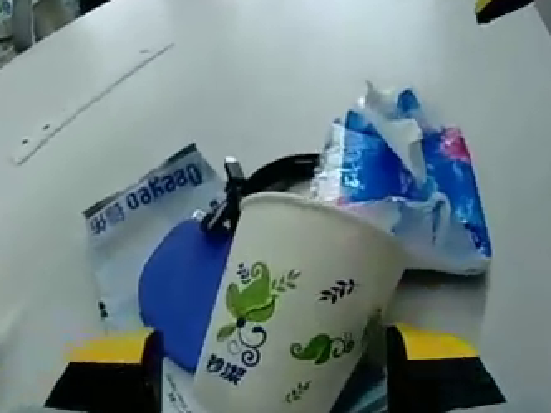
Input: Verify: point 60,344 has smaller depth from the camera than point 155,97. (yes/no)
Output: yes
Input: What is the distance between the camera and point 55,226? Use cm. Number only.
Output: 25.4
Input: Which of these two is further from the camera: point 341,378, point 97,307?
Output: point 97,307
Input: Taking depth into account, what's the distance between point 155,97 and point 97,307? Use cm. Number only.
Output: 25.8
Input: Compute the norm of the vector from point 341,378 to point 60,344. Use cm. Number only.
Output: 17.7
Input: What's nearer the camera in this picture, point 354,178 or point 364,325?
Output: point 364,325
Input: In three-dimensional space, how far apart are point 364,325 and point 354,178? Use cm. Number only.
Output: 11.4
